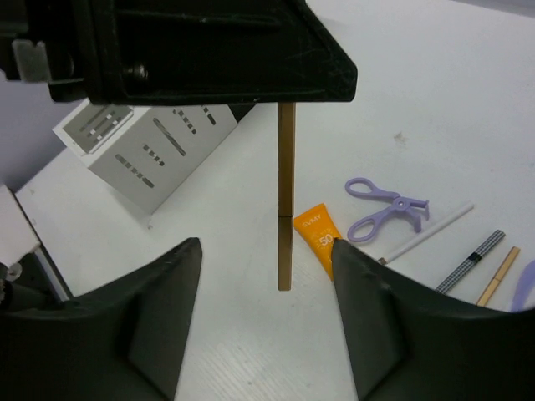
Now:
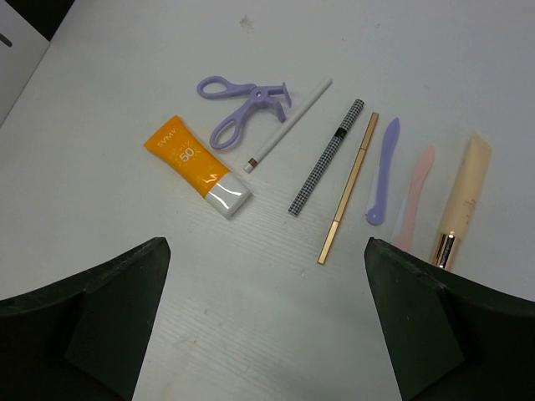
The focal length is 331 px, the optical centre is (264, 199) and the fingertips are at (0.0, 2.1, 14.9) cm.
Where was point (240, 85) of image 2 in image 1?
[385, 191]
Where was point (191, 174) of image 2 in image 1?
[326, 257]
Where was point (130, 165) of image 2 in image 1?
[275, 235]
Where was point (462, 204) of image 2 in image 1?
out of view
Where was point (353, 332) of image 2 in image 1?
out of view
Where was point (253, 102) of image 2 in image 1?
[394, 209]
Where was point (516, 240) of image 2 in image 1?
out of view
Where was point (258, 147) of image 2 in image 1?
[390, 249]
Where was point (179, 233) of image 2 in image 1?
[301, 304]
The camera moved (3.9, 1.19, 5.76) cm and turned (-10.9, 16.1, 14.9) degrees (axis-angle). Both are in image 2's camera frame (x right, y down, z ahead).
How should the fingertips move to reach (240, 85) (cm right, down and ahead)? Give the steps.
In image 1: (385, 191)
Lens distortion: small
Without the rotation = (385, 191) rotated by (10.9, -16.1, -14.9) degrees = (276, 111)
Parallax in x = 276 - 240 = 36 px
Pixels from centre = 276 - 264 = 12 px
Depth = (focal length * move right - pixels from centre * move ahead) / parallax = (331 * 3.9 - 12 * 5.76) / 36 = (1290.9 - 69.12) / 36 = 1221.78 / 36 = 33.9 cm
Right of the camera = (x - centre x) * depth / focal length = (240 - 264) * 33.9 / 331 = -2.5 cm
Down from the camera = (y - centre y) * depth / focal length = (85 - 199) * 33.9 / 331 = -11.7 cm
From the fingertips = (right, down, depth) - fingertips = (-2.5, -11.7, 33.9) - (0.0, 2.1, 14.9) = (-2.5, -13.8, 19.0) cm
Is that point where the fingertips would close? no
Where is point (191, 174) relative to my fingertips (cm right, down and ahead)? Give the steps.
In image 1: (326, 257)
Lens distortion: small
Without the rotation = (326, 257) rotated by (10.9, -16.1, -14.9) degrees = (237, 188)
Parallax in x = 237 - 191 = 46 px
Pixels from centre = 237 - 264 = -27 px
Depth = (focal length * move right - pixels from centre * move ahead) / parallax = (331 * 3.9 - (-27) * 5.76) / 46 = (1290.9 - (-155.52)) / 46 = 1446.42 / 46 = 31.4 cm
Right of the camera = (x - centre x) * depth / focal length = (191 - 264) * 31.4 / 331 = -6.9 cm
Down from the camera = (y - centre y) * depth / focal length = (174 - 199) * 31.4 / 331 = -2.4 cm
From the fingertips = (right, down, depth) - fingertips = (-6.9, -2.4, 31.4) - (0.0, 2.1, 14.9) = (-6.9, -4.5, 16.5) cm
Is that point where the fingertips would close? no
